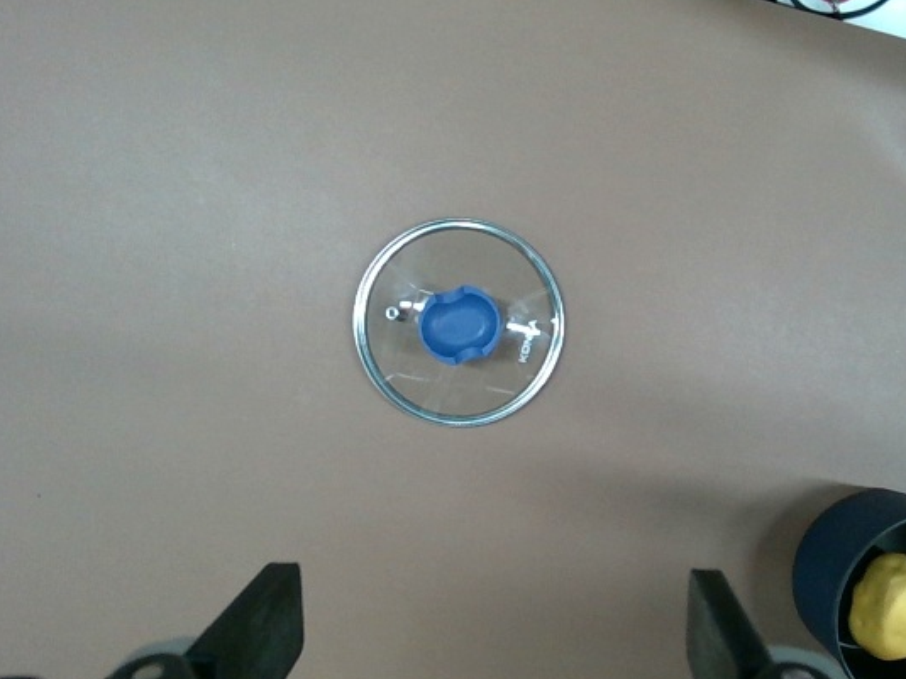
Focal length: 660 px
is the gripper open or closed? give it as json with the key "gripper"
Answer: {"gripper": "open"}
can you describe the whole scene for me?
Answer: a clear round lid with a shiny rim and a blue knob lies on a plain beige-grey surface. two dark gripper fingers show at the bottom edge, and at the lower right there's a dark blue round container with something yellow inside. a bit of something white with a black curved line pokes in at the top right corner.
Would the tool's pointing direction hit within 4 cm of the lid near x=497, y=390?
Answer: yes
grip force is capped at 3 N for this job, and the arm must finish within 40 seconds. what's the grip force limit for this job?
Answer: the grip force is limited to 3 N.
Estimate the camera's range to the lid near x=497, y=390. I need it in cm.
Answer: 55.7 cm
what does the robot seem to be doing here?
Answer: it looks like it's lining up to pick up the clear lid with the blue knob.
